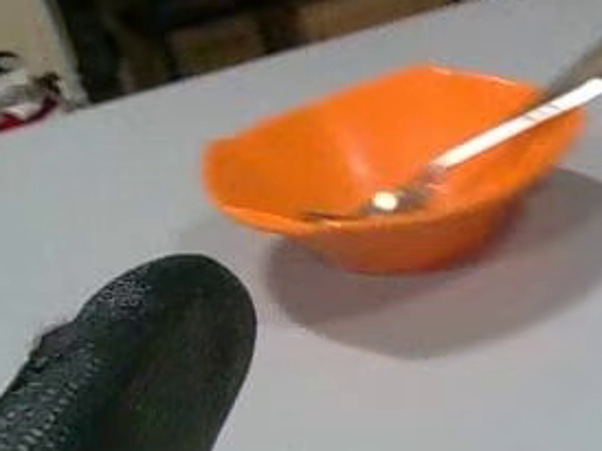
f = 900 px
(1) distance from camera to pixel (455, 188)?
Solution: The camera is 463 millimeters from pixel (455, 188).
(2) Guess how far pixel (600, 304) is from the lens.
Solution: Close to 367 millimeters.
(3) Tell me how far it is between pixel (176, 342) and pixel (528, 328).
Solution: roughly 303 millimeters
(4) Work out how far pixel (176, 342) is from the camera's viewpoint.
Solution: 82 millimeters or so.
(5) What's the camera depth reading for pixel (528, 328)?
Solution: Roughly 364 millimeters.
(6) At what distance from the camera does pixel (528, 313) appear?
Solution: About 374 millimeters from the camera.
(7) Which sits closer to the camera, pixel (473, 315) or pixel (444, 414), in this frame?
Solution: pixel (444, 414)
